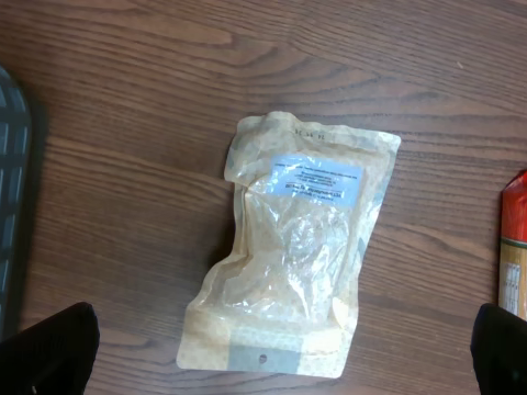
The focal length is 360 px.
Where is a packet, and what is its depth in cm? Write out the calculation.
Pixel: (271, 314)
Edges: (258, 371), (318, 123)
Size in the image = √((318 - 258)² + (371 - 123)²) = 255 px
Actual size ≈ 22.4 cm
Distance from the camera = focal length · actual size / size in the image = 360 · 22.4 / 255 = 31.6 cm
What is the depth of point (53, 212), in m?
0.319
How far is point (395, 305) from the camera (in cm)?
33.7
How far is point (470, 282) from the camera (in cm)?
33.6
